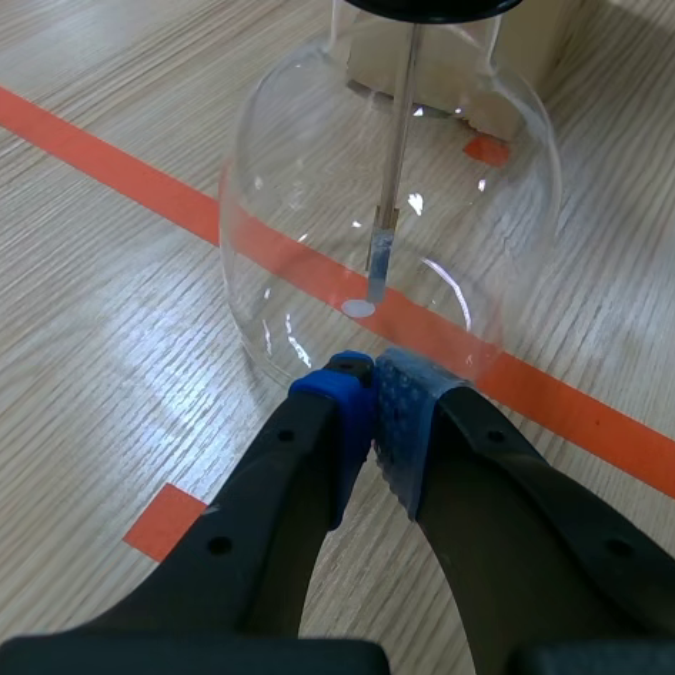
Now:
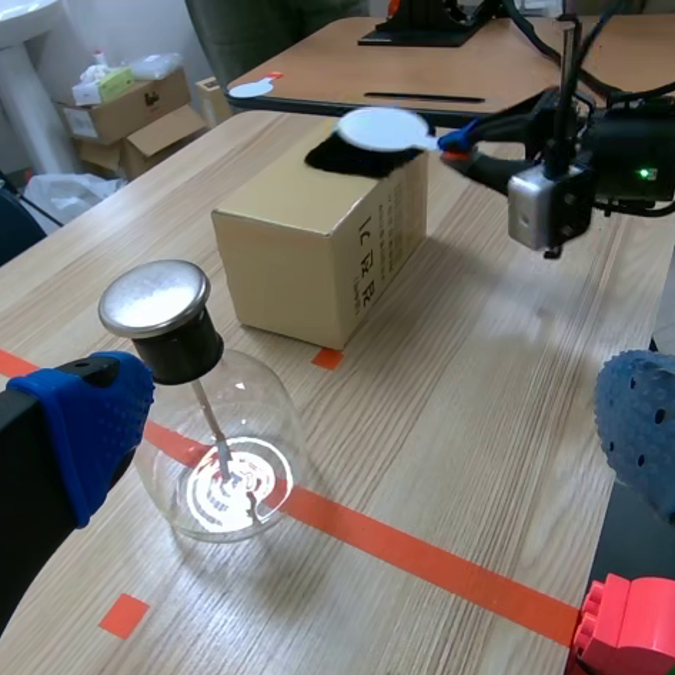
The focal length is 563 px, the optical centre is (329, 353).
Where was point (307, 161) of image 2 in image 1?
out of view
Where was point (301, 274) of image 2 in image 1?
out of view
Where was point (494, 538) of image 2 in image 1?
out of view
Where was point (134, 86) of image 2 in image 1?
out of view
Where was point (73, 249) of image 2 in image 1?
out of view
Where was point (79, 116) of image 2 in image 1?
out of view
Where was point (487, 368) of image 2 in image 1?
out of view
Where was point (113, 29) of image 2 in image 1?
out of view
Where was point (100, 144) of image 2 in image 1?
out of view
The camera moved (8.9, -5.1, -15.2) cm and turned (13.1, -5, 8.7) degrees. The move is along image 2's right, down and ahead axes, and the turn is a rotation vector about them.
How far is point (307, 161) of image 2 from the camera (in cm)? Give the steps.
Same point in image 1: out of view, so can't triangulate
Depth by eye ≈ 43.2 cm
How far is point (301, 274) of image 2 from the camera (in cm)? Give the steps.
Same point in image 1: out of view, so can't triangulate
Depth by eye ≈ 39.3 cm
